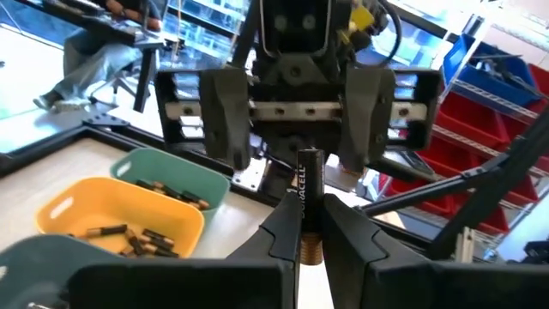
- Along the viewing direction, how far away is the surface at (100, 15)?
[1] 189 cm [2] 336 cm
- [1] 189 cm
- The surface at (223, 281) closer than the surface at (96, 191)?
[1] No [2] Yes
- [2] Yes
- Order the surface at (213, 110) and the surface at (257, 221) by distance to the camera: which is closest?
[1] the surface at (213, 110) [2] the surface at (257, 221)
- [1] the surface at (213, 110)
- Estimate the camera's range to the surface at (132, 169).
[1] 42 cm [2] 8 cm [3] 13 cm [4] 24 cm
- [1] 42 cm
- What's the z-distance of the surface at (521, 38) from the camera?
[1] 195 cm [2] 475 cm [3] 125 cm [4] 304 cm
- [1] 195 cm
